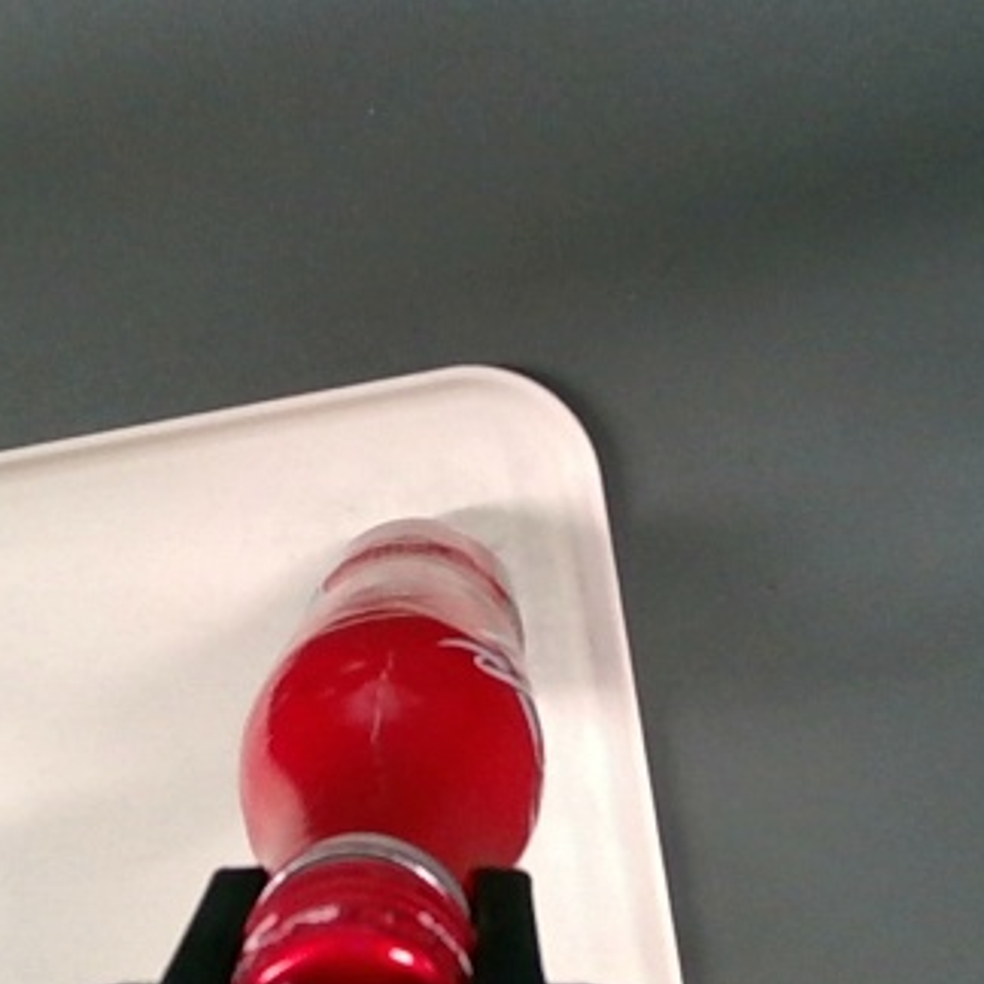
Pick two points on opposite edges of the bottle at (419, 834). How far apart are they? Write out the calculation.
Actual size ≈ 4.2 cm
Edges: (248, 828), (527, 839)
Apparent size = sqrt((527 - 248)^2 + (839 - 828)^2) = 279 px
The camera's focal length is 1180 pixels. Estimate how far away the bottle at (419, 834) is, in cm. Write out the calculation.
Depth = focal length * actual size / apparent size = 1180 * 4.2 / 279 = 17.8 cm
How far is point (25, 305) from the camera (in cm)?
31.8
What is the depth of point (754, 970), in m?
0.334
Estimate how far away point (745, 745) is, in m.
0.326
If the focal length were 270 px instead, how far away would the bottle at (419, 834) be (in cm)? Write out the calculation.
Depth = focal length * actual size / apparent size = 270 * 4.2 / 279 = 4.1 cm
